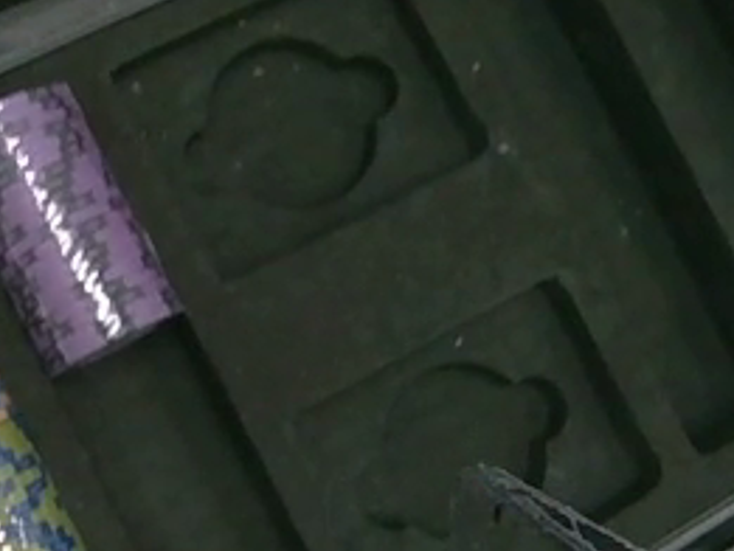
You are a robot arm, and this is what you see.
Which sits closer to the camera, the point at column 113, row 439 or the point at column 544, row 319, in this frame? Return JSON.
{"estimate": "point at column 113, row 439"}
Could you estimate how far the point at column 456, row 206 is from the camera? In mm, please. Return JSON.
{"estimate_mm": 358}
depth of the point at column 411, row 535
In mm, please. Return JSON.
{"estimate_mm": 342}
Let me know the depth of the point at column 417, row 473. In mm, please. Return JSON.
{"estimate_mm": 347}
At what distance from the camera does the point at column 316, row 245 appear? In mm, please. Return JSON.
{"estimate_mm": 342}
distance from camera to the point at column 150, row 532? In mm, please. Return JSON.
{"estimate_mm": 316}
